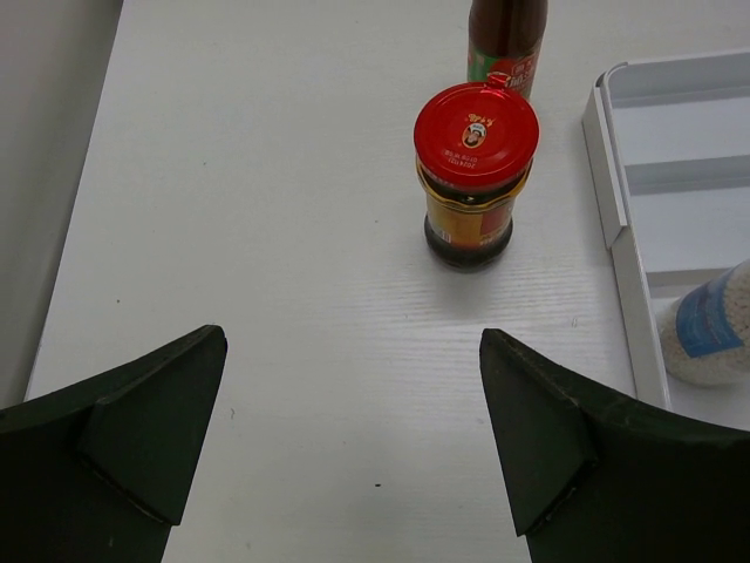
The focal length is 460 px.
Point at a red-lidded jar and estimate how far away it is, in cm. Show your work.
Location: (477, 129)
Endpoints: (420, 179), (529, 165)
Size in the image = √((529 - 420)² + (179 - 165)²) = 110 px
True size ≈ 6.0 cm
Distance = focal length · true size / size in the image = 460 · 6.0 / 110 = 25.1 cm
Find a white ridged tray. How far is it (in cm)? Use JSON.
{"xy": [665, 122], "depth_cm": 36.3}
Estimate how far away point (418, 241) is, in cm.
37.5
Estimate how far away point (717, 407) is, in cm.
29.6
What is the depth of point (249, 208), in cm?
41.4
